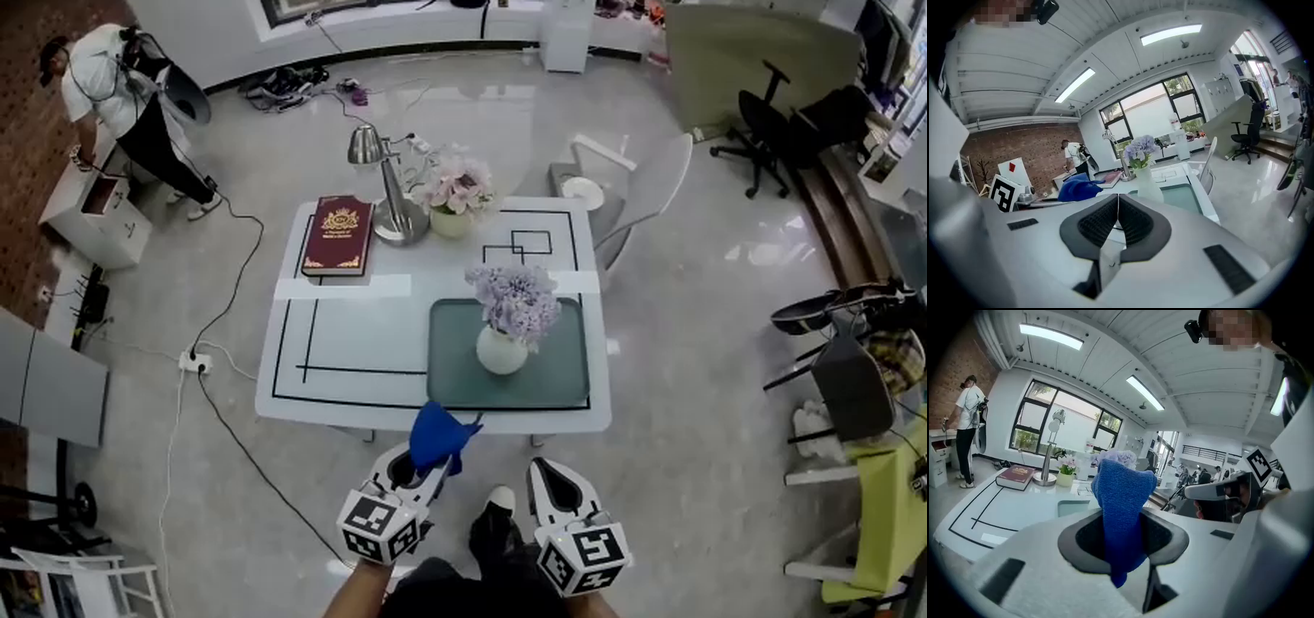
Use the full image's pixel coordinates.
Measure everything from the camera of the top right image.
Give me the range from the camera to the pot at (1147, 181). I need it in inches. approximately 12.5in
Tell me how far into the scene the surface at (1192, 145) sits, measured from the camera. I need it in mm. approximately 2301mm
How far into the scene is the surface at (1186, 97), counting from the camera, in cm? approximately 235.4cm
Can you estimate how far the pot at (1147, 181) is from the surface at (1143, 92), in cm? approximately 342.4cm
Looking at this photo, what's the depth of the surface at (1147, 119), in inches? approximately 118.8in
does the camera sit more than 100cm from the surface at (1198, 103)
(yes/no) yes
